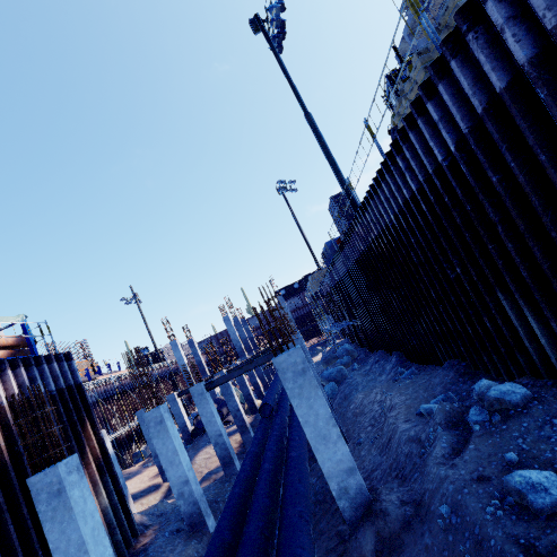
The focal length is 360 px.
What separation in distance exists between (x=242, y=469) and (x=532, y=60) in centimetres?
1183

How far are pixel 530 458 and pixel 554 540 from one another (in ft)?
4.53

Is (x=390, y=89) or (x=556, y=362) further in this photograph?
(x=390, y=89)

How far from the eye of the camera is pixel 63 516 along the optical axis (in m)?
6.98

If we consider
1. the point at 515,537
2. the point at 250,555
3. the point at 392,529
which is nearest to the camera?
the point at 515,537

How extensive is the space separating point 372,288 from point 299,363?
32.2 feet

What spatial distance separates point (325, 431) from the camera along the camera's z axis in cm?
687

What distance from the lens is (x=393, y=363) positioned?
636 inches

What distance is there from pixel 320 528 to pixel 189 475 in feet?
16.1

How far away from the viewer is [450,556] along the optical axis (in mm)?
4722

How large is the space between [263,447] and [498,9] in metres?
13.7

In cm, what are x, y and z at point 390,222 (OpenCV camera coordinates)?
(332, -165, 1033)

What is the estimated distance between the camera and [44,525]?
6.98m

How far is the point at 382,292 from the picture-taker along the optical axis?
573 inches

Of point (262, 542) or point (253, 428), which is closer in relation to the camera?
point (262, 542)

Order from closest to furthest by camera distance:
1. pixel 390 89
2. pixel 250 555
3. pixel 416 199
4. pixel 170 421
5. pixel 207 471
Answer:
pixel 250 555, pixel 416 199, pixel 170 421, pixel 390 89, pixel 207 471

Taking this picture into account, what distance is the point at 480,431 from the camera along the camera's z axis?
6037mm

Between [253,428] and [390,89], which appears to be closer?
[390,89]

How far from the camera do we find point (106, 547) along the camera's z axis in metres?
7.31

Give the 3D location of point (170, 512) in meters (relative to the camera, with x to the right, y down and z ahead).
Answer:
(-4.07, 8.96, 14.33)

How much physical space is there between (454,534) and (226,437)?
44.4 ft

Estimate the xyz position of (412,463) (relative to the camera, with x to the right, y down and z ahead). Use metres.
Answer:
(2.78, 3.78, 7.25)

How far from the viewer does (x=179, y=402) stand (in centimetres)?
2693
